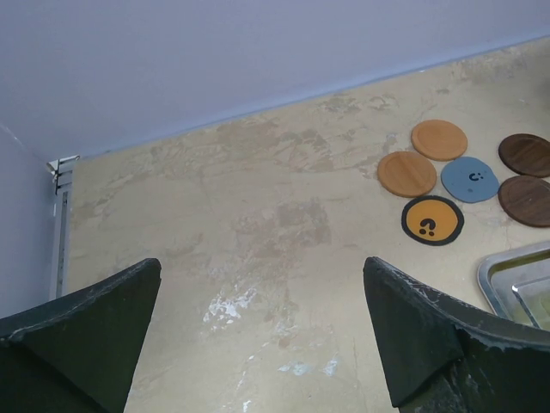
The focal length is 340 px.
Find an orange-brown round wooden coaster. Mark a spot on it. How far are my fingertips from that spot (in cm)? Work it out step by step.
Where the fingertips would meet: pixel (260, 265), depth ~ 14.8 cm
Orange-brown round wooden coaster: pixel (438, 139), depth ~ 56.3 cm
Ahead = object depth - fingertip depth = 56.3 - 14.8 = 41.5 cm
Right of the fingertips ~ 27.8 cm
Down from the fingertips ~ -14.3 cm
Straight-line distance = sqrt(ahead**2 + right**2 + down**2) = sqrt(41.5**2 + 27.8**2 + (-14.3)**2) = 52.0 cm
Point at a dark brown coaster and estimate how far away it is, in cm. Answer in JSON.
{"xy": [524, 152], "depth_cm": 53.4}
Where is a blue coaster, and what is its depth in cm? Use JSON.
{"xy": [468, 178], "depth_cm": 52.0}
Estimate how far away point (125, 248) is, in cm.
50.5
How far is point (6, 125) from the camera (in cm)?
54.8
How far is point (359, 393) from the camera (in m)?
0.380
